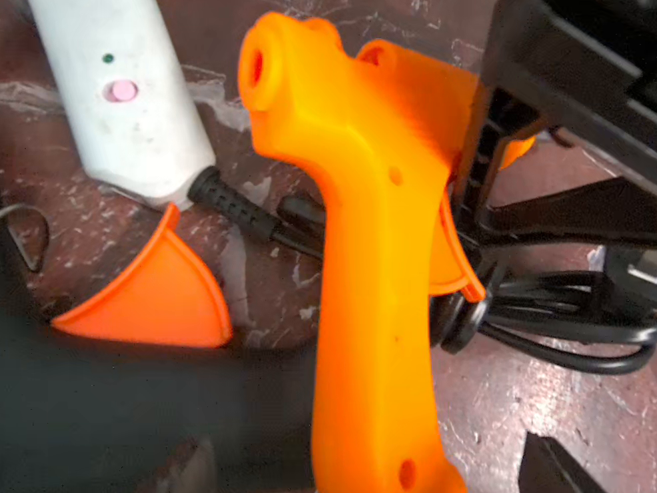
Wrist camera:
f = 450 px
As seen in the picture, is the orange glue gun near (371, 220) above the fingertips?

Yes.

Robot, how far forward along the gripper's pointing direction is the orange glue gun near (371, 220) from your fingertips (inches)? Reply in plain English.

The orange glue gun near (371, 220) lies ahead of the gripper tips, along the gripper axis, by 0.6 inches.

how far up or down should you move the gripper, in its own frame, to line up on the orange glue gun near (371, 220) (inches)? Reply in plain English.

The up/down move of the end effector in its own frame that lines it up with the orange glue gun near (371, 220) is 1.8 inches up.

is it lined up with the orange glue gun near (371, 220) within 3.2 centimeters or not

no

